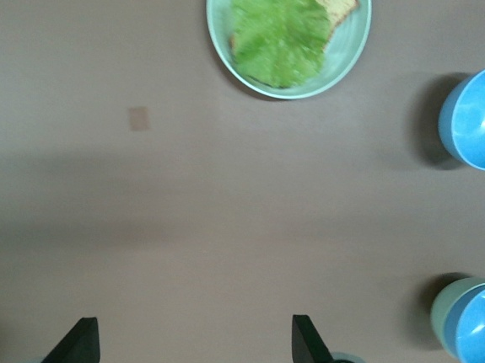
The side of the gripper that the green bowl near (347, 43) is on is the right.
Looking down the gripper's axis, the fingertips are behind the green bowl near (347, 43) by 10 inches.
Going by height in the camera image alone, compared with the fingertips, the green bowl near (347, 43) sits higher.
